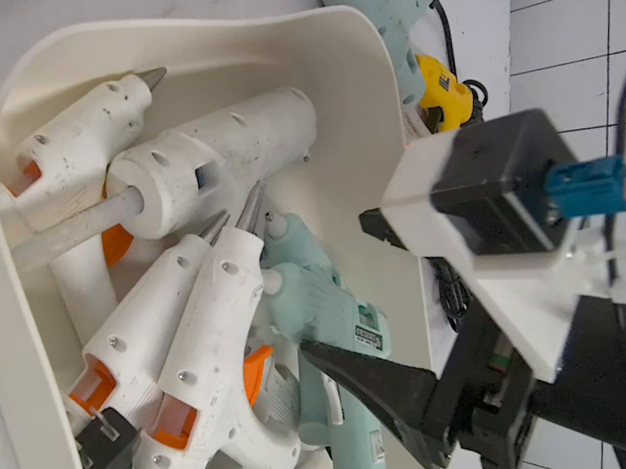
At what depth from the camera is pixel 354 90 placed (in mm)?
329

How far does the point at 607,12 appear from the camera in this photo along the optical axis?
768mm

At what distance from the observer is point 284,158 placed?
29.6cm

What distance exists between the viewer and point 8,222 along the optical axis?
0.600ft

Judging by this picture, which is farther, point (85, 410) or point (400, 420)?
point (400, 420)

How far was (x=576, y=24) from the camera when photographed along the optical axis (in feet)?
2.571

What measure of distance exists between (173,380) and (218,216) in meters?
0.081

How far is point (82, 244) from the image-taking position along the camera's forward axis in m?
0.202

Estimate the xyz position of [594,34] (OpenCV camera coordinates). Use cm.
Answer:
(32.6, -23.1, 77.5)

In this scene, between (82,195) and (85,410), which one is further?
(82,195)

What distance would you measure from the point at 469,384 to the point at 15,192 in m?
0.201

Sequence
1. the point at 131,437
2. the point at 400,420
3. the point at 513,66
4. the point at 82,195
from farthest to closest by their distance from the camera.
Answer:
the point at 513,66 > the point at 400,420 > the point at 82,195 > the point at 131,437

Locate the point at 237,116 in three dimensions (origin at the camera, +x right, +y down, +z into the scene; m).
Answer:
(-0.040, -0.056, 0.268)

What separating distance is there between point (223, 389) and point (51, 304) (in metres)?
0.087

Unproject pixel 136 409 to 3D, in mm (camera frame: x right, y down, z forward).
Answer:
(-70, 66, 195)

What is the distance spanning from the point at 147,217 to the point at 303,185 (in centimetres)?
16.1

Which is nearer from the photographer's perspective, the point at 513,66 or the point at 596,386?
the point at 596,386

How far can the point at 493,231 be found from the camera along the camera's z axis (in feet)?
0.653

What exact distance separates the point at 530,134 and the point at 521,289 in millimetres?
50

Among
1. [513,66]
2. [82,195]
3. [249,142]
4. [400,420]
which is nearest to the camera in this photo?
[82,195]

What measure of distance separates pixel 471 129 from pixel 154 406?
155 millimetres

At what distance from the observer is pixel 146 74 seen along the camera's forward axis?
25.0 centimetres

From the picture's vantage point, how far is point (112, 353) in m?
0.190
